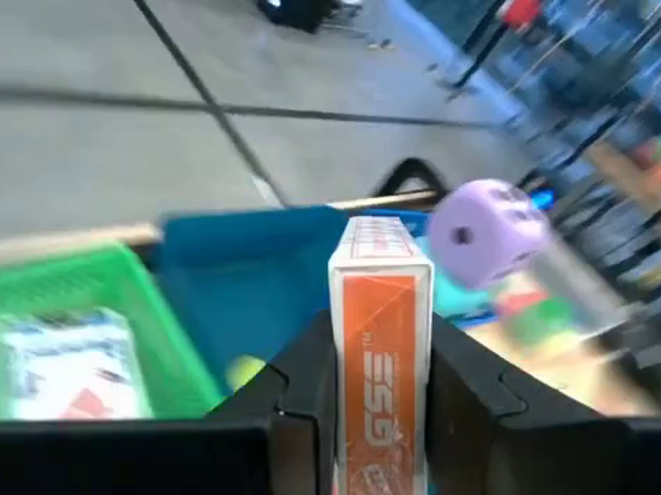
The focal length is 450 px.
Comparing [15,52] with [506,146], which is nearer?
[15,52]

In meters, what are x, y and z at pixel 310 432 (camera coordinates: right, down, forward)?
(-0.003, 0.026, 0.061)

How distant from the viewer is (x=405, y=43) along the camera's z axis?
454.0cm

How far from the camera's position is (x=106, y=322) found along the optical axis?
290mm

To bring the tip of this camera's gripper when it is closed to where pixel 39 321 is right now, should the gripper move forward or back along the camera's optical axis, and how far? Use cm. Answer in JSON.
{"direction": "forward", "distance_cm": 16.5}

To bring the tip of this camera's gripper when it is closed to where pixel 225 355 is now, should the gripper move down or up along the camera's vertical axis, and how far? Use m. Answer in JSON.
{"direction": "down", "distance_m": 0.064}

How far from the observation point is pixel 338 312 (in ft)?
0.27

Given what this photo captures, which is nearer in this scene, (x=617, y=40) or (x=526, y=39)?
(x=617, y=40)

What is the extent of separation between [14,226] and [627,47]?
171.11 inches

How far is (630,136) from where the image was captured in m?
3.66

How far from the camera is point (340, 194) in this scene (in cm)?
219.4

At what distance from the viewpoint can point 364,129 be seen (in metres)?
2.81

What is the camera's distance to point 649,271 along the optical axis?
273.2 cm

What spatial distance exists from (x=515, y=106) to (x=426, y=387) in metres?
4.75

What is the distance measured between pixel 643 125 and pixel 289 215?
421.5cm

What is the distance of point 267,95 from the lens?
8.158 ft

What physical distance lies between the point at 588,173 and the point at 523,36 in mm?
3003

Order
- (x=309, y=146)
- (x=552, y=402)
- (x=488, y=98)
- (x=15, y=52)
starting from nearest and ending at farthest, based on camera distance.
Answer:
(x=552, y=402) < (x=15, y=52) < (x=309, y=146) < (x=488, y=98)

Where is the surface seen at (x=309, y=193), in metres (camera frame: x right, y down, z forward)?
(-0.098, -0.251, 2.078)

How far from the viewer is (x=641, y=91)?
3564 mm

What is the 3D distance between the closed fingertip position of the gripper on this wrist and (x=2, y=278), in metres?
0.24

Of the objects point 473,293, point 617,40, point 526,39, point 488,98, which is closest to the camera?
point 473,293

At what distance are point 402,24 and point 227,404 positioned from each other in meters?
5.43

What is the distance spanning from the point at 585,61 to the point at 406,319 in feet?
15.10

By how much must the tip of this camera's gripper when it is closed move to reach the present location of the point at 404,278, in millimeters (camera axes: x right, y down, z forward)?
(2, -14, -28)

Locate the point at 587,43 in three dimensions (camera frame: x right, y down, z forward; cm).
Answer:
(219.8, -174.9, 376.9)

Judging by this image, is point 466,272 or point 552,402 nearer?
point 552,402
